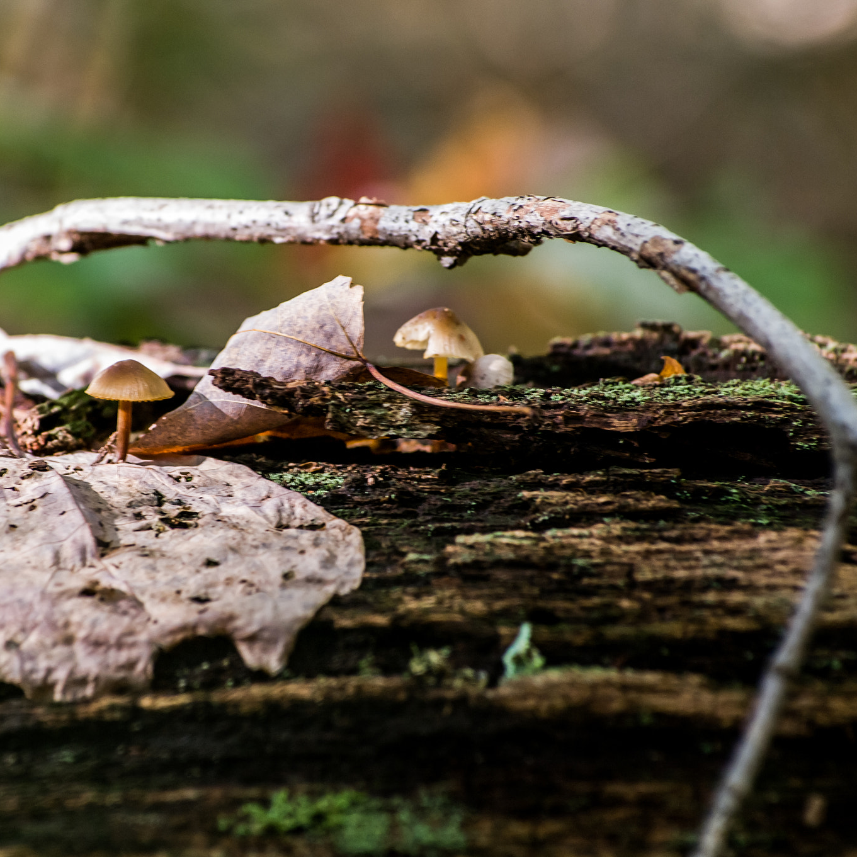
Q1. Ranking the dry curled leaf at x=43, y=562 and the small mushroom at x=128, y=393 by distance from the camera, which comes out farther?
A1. The small mushroom.

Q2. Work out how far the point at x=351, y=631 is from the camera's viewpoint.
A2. 110 millimeters.

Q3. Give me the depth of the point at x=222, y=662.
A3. 107 millimeters.

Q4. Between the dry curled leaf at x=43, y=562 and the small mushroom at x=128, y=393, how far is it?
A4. 44 millimeters.

